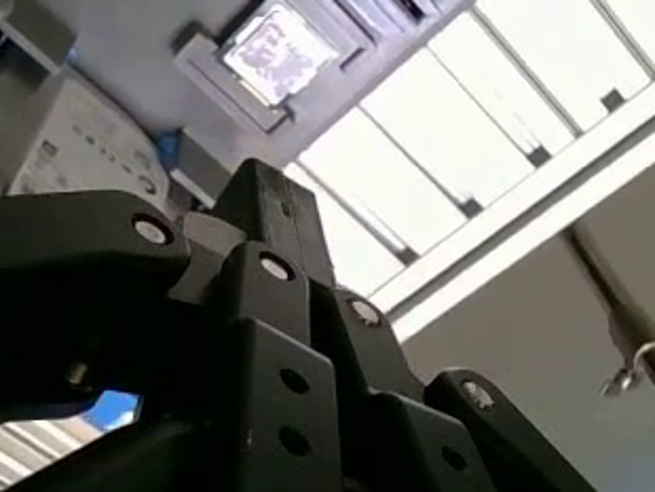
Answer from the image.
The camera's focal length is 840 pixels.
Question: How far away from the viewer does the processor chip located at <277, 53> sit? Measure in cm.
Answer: ~34.3 cm

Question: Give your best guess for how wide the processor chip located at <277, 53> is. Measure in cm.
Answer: ~3.7 cm

